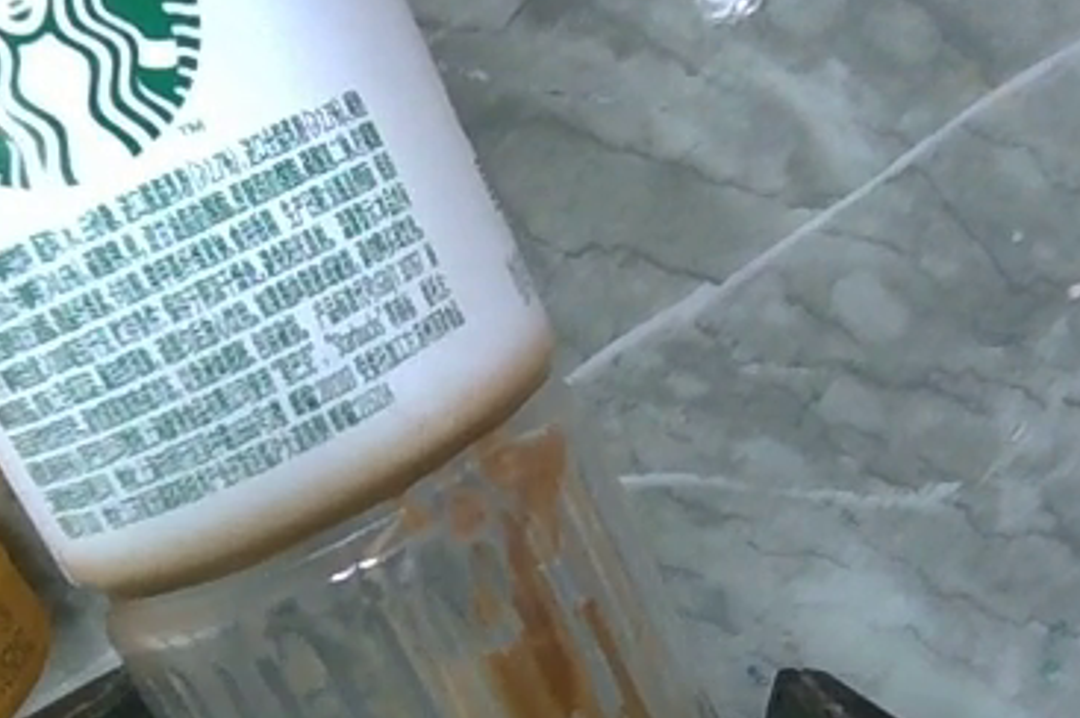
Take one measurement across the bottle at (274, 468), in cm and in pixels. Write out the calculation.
True size ≈ 4.6 cm
Opposite edges: (76, 582), (544, 315)
Size in the image = √((544 - 76)² + (582 - 315)²) = 539 px
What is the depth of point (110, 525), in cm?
10.6
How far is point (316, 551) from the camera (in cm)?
10.5
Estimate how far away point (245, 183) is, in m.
0.096
